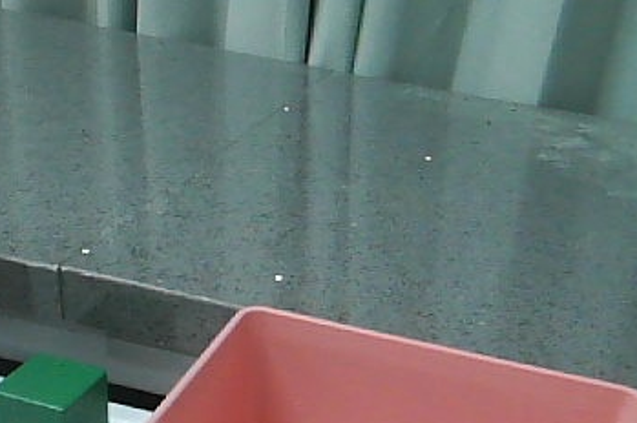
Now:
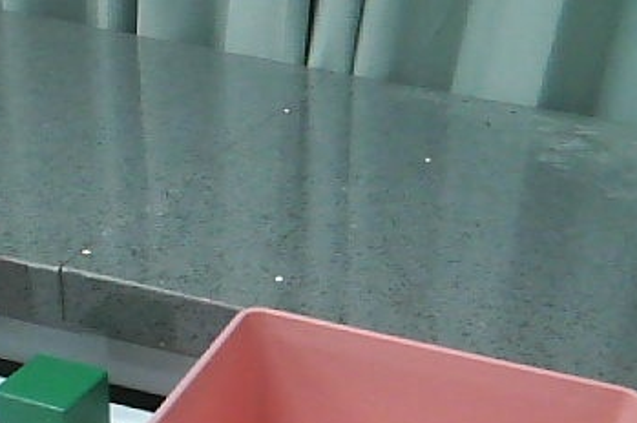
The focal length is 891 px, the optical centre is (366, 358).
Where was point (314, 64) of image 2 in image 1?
[314, 62]
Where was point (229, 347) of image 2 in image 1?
[228, 346]
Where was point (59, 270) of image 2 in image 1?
[58, 269]
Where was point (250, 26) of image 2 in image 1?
[250, 25]
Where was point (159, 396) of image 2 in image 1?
[159, 395]
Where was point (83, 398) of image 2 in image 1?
[82, 397]
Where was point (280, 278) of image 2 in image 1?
[279, 276]
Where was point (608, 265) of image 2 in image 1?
[609, 264]
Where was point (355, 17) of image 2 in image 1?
[355, 15]
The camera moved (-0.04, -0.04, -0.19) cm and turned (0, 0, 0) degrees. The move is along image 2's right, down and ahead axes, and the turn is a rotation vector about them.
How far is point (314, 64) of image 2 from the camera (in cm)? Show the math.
Match in image 1: (314, 62)
Lens distortion: small
Corrected for the turn = (314, 62) rotated by (0, 0, 0) degrees = (314, 62)
Parallax in y = 62 − 64 = -2 px, too small to triangulate
Depth ≈ 100.3 cm
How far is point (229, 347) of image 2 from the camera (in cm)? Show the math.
Match in image 1: (228, 346)
Lens distortion: small
Corrected for the turn = (228, 346) rotated by (0, 0, 0) degrees = (228, 346)
Parallax in x = 228 − 229 = -1 px, too small to triangulate
Depth ≈ 49.1 cm
